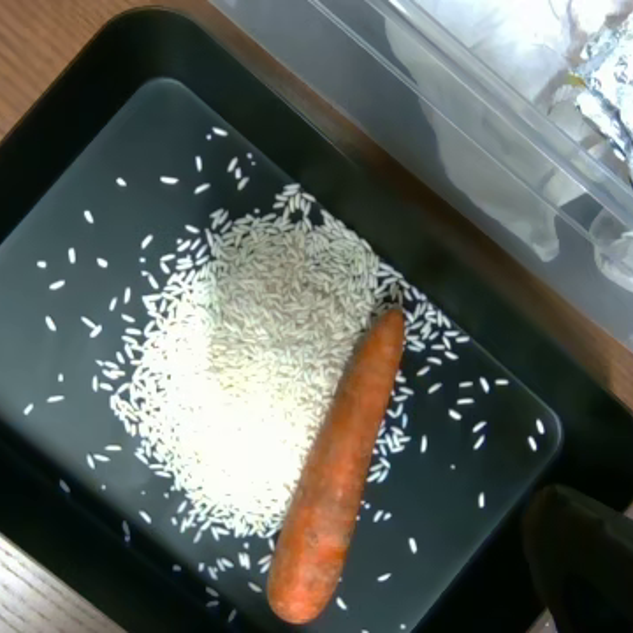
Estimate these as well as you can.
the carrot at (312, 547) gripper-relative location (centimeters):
right: 2, down: 11 and forward: 9
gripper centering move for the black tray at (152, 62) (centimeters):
left: 4 and up: 6
